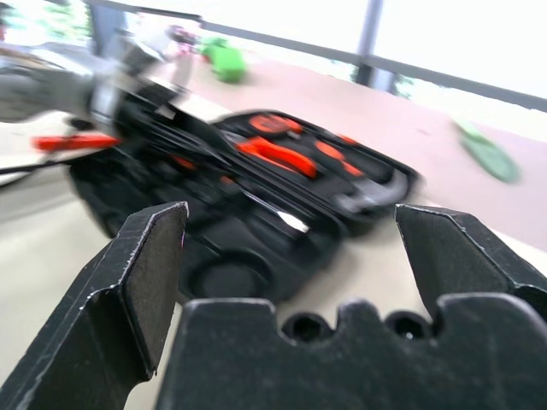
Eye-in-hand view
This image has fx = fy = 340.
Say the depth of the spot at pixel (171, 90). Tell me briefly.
Estimated at 0.31 metres.
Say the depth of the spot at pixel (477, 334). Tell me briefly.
Estimated at 0.04 metres.
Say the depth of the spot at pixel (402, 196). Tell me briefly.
Estimated at 0.35 metres.
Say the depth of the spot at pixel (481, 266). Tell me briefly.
Estimated at 0.06 metres.
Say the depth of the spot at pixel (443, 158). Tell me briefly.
Estimated at 0.47 metres.
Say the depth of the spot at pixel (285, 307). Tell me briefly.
Estimated at 0.23 metres.
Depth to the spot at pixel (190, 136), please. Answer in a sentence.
It's 0.32 metres away.
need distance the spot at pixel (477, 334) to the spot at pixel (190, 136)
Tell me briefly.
Around 0.31 metres, point to point.
